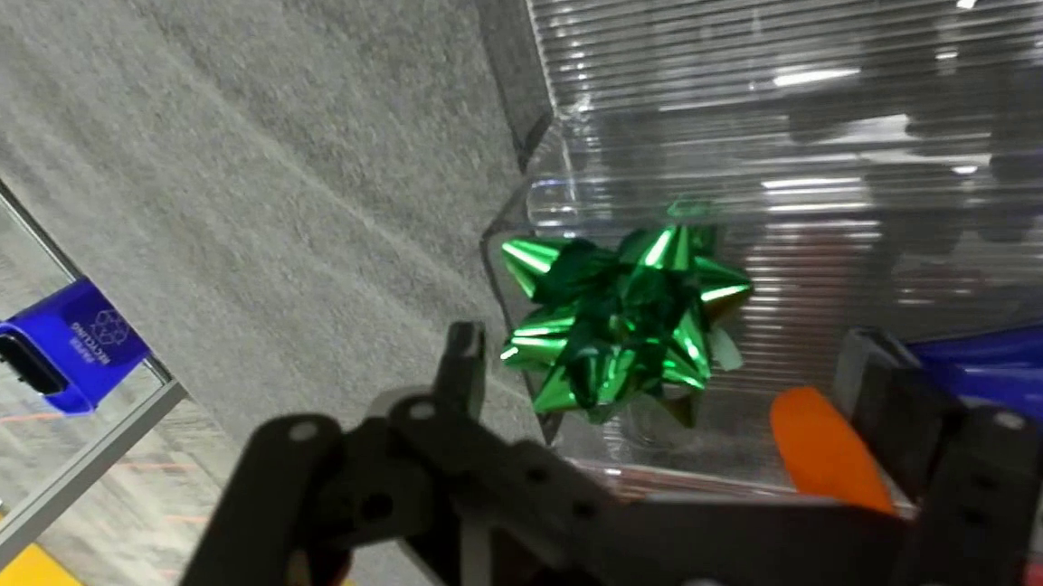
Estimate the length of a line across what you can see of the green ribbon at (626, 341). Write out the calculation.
Real size ~ 4.2 cm
Edges: (626, 236), (626, 400)
Apparent size = 400 - 236 = 164 px
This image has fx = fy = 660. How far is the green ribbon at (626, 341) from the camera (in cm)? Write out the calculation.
Distance = focal length * real size / apparent size = 660 * 4.2 / 164 = 16.9 cm
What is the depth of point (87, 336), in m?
1.606
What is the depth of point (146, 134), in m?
0.297
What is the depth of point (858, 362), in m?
0.152
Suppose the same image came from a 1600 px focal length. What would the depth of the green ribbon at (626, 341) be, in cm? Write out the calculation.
Distance = focal length * real size / apparent size = 1600 * 4.2 / 164 = 41.0 cm
